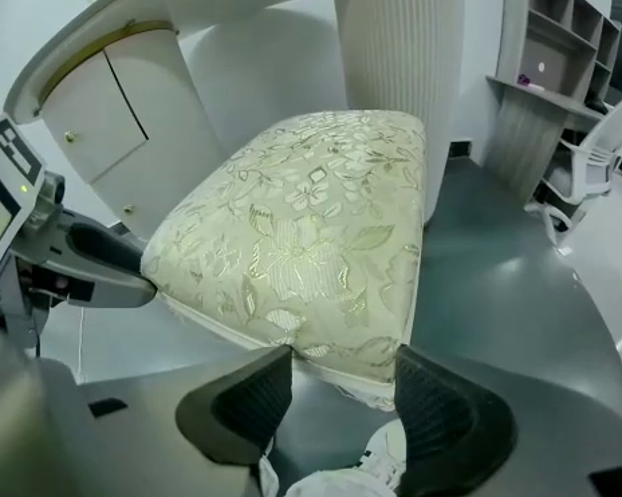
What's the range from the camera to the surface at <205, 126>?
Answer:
20.8 inches
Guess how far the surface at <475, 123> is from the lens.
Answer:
27.1 inches
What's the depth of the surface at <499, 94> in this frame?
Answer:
20.3 inches
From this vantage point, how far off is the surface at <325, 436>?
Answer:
13.2 inches
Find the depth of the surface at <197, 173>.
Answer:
20.7 inches
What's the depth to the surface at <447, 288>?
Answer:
18.9 inches
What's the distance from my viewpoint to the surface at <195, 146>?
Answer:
19.4 inches
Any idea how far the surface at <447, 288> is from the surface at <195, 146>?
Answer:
31.4 inches
